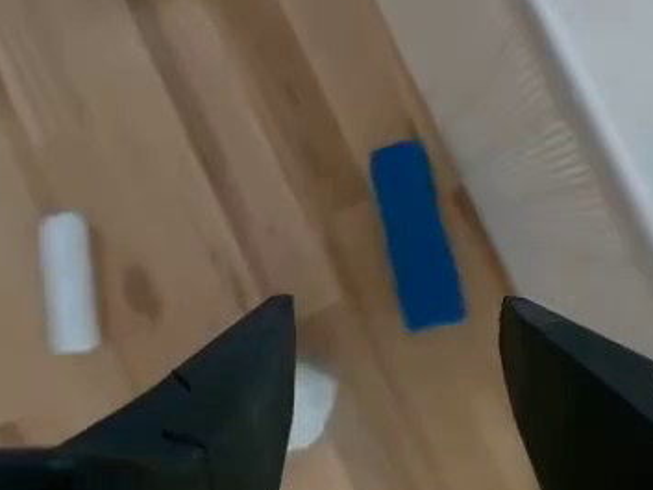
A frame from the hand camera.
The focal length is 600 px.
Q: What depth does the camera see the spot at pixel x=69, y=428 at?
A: 14.3 inches
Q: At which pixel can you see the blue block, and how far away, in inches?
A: x=413, y=233, 13.5 inches
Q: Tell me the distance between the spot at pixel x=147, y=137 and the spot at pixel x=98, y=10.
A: 3.4 inches
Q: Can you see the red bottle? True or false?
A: false
